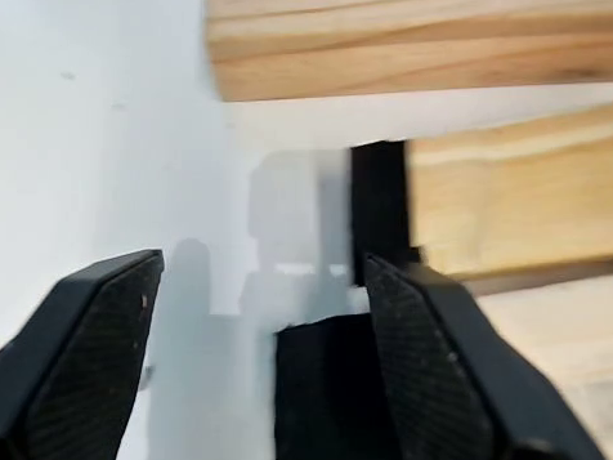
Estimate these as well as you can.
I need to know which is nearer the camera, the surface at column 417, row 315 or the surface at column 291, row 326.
It looks like the surface at column 417, row 315 is nearer.

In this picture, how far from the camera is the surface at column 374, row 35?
Roughly 111 millimetres.

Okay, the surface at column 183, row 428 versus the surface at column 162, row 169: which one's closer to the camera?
The surface at column 183, row 428 is nearer the lens.

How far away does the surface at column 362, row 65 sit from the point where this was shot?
I'd estimate 119 millimetres.

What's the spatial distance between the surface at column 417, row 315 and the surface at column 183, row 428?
Looks like 68 millimetres.

